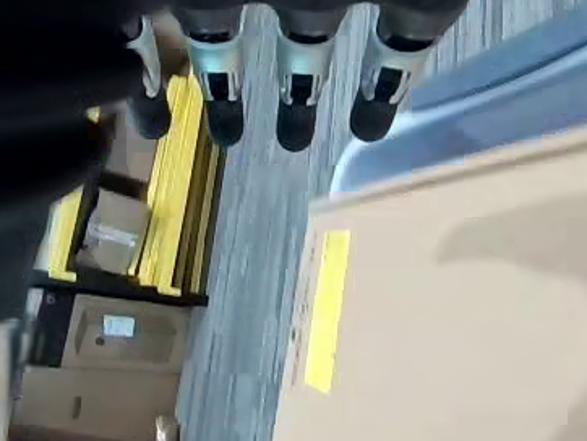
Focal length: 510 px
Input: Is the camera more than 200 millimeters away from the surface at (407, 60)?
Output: No
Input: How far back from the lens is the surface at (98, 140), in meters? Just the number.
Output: 0.067
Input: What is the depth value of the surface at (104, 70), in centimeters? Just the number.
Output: 5.9
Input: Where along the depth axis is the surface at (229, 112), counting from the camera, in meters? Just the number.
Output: 0.165
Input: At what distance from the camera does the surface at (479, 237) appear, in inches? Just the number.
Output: 9.9
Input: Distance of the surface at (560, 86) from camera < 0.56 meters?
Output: Yes
